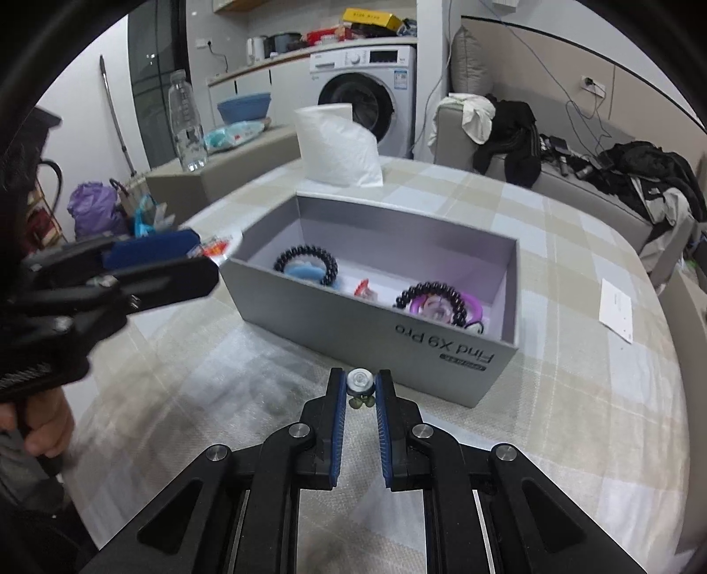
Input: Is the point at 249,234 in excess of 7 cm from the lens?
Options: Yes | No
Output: Yes
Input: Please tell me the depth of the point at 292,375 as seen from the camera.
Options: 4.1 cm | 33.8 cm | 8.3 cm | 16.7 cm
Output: 16.7 cm
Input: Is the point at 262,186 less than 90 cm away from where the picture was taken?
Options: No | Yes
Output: Yes
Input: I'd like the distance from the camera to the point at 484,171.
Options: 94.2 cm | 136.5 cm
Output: 94.2 cm
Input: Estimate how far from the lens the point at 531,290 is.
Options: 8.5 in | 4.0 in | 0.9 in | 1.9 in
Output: 8.5 in
